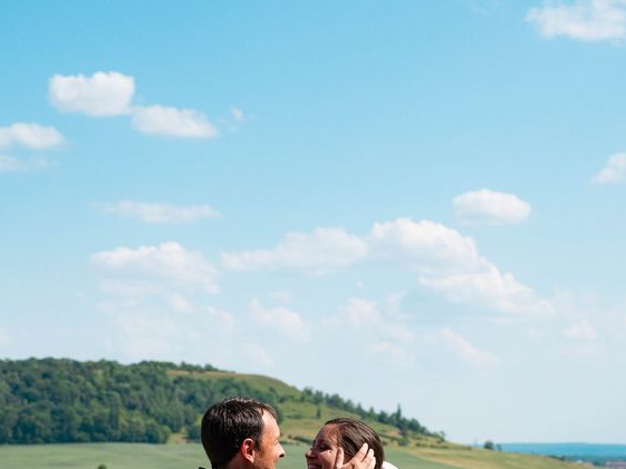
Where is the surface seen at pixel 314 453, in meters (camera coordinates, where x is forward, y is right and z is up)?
(5.10, 0.00, -0.97)

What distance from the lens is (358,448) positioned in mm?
5015

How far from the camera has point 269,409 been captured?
512 cm

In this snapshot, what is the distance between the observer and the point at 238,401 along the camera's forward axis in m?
5.03

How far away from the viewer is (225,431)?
495cm

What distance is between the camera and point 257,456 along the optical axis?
4.98 meters

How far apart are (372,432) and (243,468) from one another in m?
0.60

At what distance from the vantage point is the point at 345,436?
199 inches

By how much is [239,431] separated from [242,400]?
0.19 m

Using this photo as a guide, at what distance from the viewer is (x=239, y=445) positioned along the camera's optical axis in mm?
4963

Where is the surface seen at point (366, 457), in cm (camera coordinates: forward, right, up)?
(493, 23, -96)

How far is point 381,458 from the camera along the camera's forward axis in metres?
5.16

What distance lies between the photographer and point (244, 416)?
195 inches

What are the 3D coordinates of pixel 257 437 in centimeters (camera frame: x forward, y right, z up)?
(496, -24, -88)
